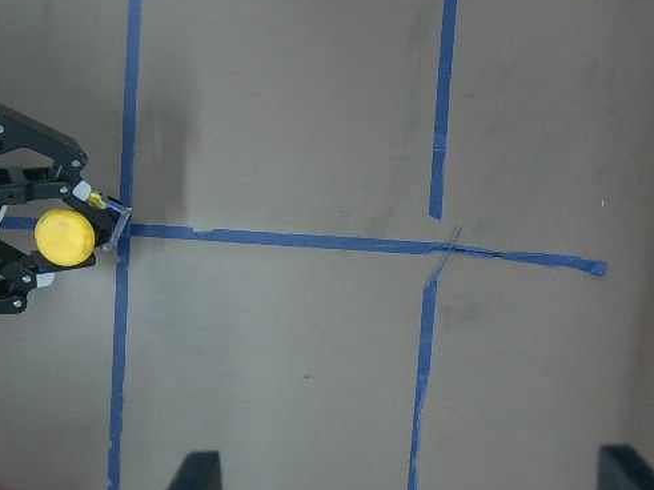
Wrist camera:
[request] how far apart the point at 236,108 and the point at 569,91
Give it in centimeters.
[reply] 25.8 centimeters.
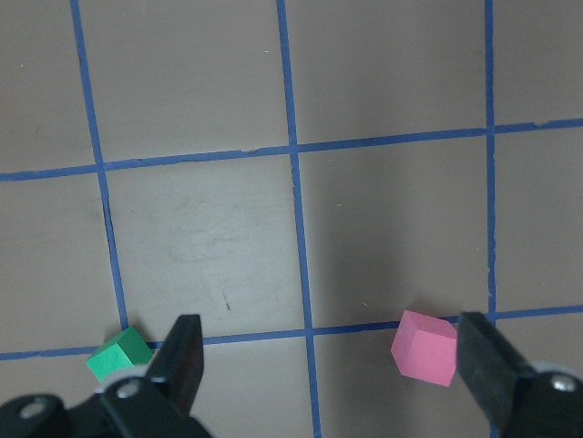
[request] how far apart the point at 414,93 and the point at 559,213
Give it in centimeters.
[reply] 23.8 centimeters.
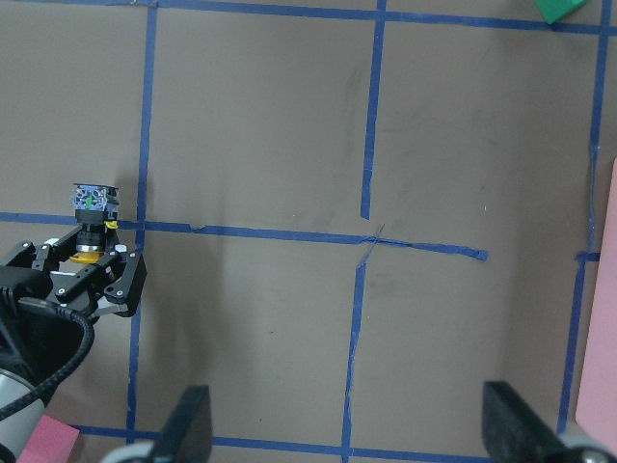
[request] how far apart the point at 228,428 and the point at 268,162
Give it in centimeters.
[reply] 29.7 centimeters.
